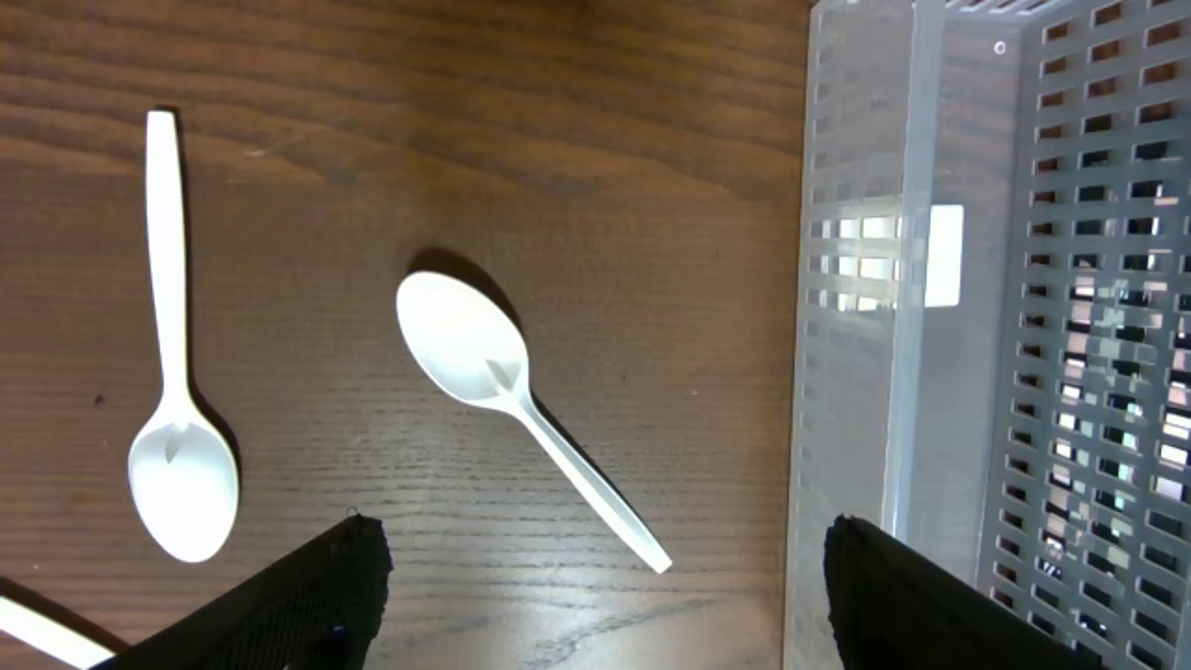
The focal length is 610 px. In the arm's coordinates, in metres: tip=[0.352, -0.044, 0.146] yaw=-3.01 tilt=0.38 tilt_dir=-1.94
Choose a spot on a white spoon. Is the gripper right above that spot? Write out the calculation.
White spoon: pixel (466, 341)
Spot straight below the gripper: (524, 375)
Offset right in the picture ≈ -0.022 m
Offset up in the picture ≈ 0.015 m
Picture right, in the arm's axes = (cos(yaw), sin(yaw)) = (cos(-3.01), sin(-3.01)) = (-0.991, -0.131)
Picture up, in the arm's axes = (-sin(yaw), cos(yaw)) = (0.131, -0.991)
Move = offset right · picture right + offset up · picture up = -0.022 · (-0.991, -0.131) + 0.015 · (0.131, -0.991) = (0.024, -0.012) m
New position = tip + move = (0.352, -0.044) + (0.024, -0.012) = (0.376, -0.056) m
Length of the move = √(0.024² + (-0.012)²) = 0.027 m
Lined up (within 0.02 m)? 0.027 ≥ 0.02, so no
